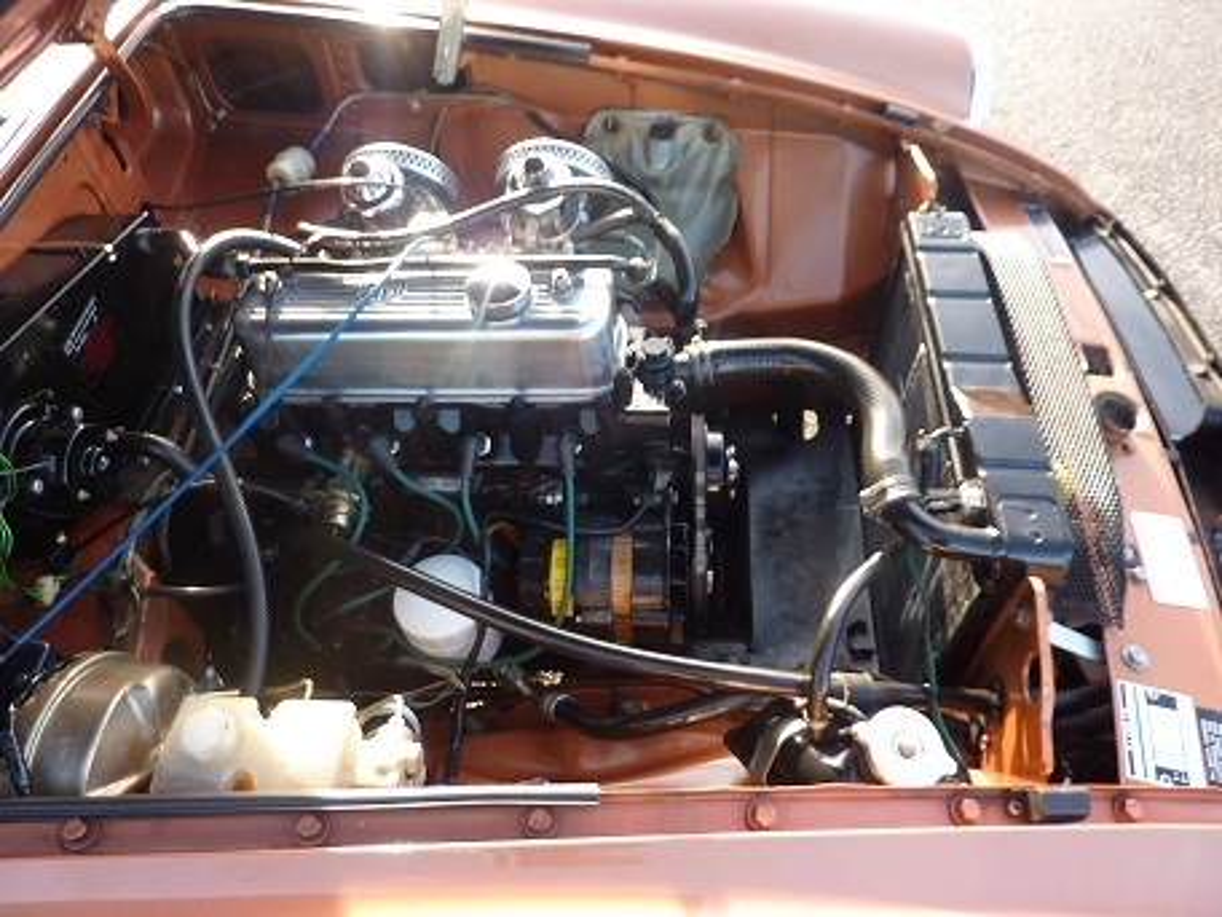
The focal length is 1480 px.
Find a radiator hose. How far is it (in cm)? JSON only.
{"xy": [869, 419], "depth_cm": 144.9}
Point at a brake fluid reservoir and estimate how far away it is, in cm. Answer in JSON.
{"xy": [258, 746], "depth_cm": 125.8}
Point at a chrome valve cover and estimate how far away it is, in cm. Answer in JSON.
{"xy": [440, 333], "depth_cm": 142.0}
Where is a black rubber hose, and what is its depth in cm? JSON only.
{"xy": [561, 636], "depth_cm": 140.9}
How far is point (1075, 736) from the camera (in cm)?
140.7
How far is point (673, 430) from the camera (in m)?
1.54
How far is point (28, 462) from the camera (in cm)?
140.6
